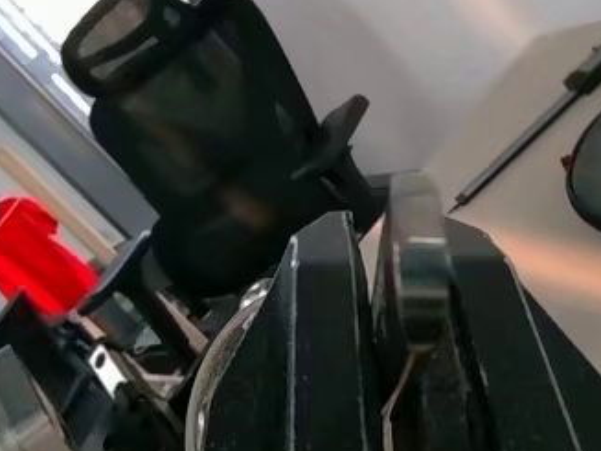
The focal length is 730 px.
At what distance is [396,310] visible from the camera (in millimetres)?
67

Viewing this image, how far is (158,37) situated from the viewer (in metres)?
1.34

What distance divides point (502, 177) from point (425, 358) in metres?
0.60

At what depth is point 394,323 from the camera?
67 millimetres

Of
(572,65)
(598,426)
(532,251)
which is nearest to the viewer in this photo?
(598,426)

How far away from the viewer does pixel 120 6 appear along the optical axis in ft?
4.33

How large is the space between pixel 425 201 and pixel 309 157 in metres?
1.10

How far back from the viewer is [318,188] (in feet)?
4.11

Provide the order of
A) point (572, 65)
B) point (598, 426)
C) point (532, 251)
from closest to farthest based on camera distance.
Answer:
point (598, 426)
point (532, 251)
point (572, 65)

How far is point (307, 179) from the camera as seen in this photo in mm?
1146

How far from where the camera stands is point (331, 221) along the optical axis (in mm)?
89

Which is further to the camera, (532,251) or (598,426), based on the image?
(532,251)

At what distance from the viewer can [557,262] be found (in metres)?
0.51

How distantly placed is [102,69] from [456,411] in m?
1.41

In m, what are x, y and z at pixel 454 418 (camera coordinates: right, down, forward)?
(0.014, 0.017, 0.065)

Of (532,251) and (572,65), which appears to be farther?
(572,65)

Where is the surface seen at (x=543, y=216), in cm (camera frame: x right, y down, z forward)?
(18.8, -0.7, 55.9)

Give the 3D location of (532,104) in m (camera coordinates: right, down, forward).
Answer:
(0.229, -0.120, 0.705)

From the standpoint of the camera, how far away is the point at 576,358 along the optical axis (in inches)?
2.69

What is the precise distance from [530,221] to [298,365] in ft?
1.75

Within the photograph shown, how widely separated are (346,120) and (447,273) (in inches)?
45.43

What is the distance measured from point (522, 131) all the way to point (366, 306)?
64.3 cm
